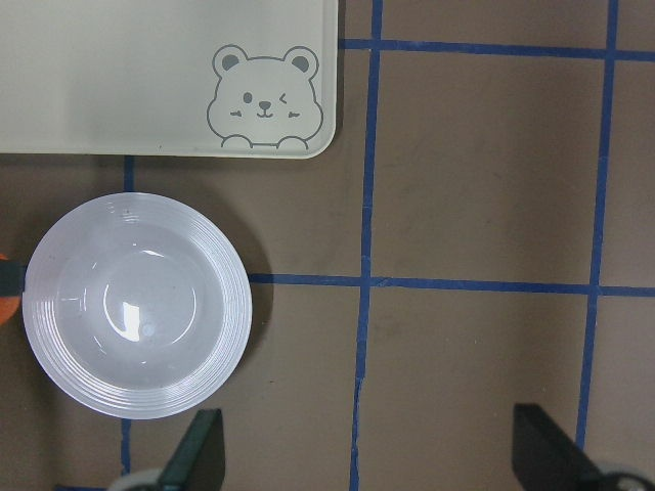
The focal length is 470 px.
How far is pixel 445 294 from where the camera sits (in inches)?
19.51

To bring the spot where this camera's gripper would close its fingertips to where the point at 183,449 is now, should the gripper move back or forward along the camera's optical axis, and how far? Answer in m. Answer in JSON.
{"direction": "back", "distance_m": 0.039}

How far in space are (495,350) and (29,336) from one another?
47.2 centimetres

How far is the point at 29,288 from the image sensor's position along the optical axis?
457mm

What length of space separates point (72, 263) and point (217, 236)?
5.83 inches

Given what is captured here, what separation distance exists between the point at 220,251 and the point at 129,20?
9.77 inches

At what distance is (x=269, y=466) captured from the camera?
508 millimetres

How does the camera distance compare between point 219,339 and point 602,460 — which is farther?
point 602,460

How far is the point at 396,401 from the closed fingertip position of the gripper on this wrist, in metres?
0.365

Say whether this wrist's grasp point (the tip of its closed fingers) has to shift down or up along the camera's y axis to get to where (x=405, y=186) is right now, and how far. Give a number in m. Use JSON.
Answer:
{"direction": "up", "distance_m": 0.117}

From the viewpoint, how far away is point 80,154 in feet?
1.577

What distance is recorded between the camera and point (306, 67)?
475 millimetres

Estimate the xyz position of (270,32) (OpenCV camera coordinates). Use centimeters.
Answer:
(-6.3, -21.0, 47.1)

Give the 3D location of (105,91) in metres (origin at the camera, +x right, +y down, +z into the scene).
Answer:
(-0.229, -0.152, 0.475)

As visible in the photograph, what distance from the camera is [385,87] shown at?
47.8 cm

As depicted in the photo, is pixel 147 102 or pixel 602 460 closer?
pixel 147 102

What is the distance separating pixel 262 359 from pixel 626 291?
0.391m

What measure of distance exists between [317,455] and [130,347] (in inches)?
8.99

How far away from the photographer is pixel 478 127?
1.583 feet

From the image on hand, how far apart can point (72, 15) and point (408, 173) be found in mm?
372

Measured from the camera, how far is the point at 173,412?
1.551 feet

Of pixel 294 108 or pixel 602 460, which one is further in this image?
pixel 602 460

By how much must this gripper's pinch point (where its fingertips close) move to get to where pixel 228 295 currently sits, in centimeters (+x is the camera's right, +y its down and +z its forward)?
(-11.4, -0.8, 30.7)

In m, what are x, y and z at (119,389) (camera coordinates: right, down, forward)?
(-0.215, 0.148, 0.474)

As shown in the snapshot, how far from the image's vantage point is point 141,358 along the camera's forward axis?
488mm
